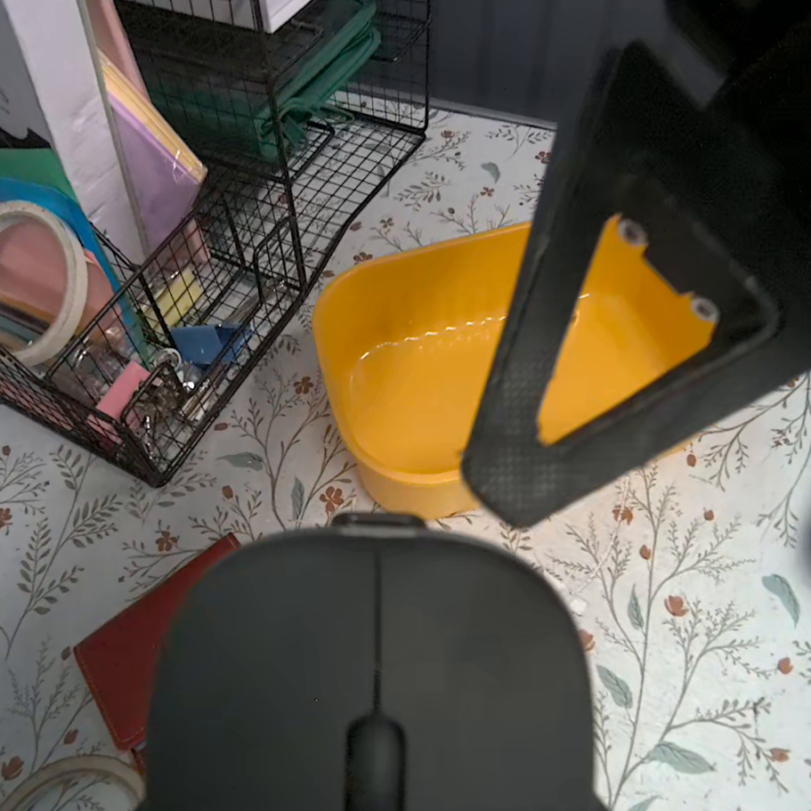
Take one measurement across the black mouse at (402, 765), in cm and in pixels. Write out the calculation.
Physical size ≈ 5.2 cm
Opposite edges: (150, 765), (591, 766)
Apparent size = √((591 - 150)² + (766 - 765)²) = 441 px
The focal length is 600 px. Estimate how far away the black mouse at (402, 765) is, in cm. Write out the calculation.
Depth = focal length · physical size / apparent size = 600 · 5.2 / 441 = 7.1 cm
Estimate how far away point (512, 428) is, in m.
0.110
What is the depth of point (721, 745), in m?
0.296
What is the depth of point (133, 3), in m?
0.380
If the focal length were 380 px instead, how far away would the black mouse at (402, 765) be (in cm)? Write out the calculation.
Depth = focal length · physical size / apparent size = 380 · 5.2 / 441 = 4.5 cm
